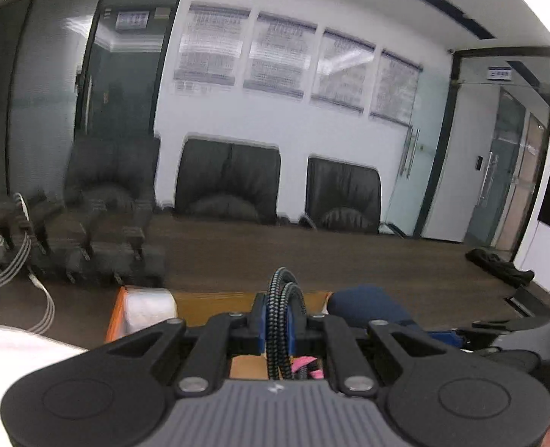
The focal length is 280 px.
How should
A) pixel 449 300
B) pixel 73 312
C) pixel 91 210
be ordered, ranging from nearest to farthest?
pixel 73 312 < pixel 91 210 < pixel 449 300

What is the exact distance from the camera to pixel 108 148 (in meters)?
1.143

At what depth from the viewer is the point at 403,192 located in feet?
10.131

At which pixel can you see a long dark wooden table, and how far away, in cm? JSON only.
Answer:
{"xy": [355, 257], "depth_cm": 77.2}

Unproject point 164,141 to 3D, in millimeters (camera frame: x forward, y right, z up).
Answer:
(2515, -1065, 797)

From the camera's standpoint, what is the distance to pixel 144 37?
210.2 centimetres

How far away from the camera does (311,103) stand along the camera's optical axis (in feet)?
8.520

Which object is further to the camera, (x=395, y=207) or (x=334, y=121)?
(x=395, y=207)

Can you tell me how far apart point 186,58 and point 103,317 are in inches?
102.44

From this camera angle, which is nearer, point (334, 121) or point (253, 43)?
point (253, 43)

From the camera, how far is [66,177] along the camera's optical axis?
1.076 meters

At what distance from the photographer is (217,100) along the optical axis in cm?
245.9

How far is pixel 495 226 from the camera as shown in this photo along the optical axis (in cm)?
354.4

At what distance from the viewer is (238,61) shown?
7.696ft

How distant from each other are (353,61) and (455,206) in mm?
2322

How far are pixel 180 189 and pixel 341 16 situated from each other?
248.3 centimetres

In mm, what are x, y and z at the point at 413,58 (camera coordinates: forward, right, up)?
(2520, 1553, 1872)

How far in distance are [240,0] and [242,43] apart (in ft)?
1.578
